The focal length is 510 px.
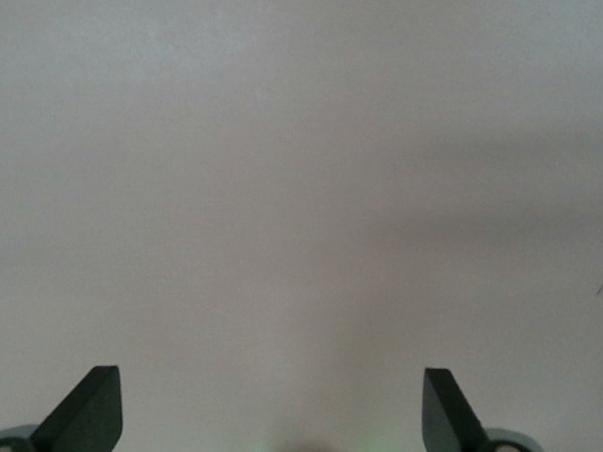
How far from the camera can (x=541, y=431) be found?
0.716 m

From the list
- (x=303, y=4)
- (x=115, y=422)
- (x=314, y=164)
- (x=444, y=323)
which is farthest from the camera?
(x=444, y=323)

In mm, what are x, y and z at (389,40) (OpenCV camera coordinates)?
(102, -215, 584)

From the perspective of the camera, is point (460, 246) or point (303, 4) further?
point (460, 246)

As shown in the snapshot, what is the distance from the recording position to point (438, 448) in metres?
0.136

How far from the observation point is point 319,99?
1.981ft

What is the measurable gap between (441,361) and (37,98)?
61.9 cm

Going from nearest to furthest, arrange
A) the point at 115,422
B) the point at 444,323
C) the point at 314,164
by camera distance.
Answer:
the point at 115,422 < the point at 314,164 < the point at 444,323

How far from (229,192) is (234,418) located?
1.074 feet

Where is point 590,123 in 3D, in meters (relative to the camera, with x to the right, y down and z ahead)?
(0.343, -0.122, 0.599)

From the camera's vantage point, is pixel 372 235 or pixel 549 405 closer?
pixel 372 235

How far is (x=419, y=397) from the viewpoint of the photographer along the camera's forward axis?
710 mm

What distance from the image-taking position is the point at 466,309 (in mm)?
672

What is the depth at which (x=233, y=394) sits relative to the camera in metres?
0.724

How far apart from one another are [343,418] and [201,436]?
0.674 ft

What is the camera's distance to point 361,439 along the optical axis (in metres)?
0.734

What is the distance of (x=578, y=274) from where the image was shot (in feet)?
2.136

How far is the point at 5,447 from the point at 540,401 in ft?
2.418

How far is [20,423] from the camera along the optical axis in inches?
29.78

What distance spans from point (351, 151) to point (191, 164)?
0.199 meters

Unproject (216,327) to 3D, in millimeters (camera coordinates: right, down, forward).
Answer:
(-115, 136, 697)

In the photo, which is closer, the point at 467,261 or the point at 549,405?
the point at 467,261

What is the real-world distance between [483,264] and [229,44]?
41.6cm
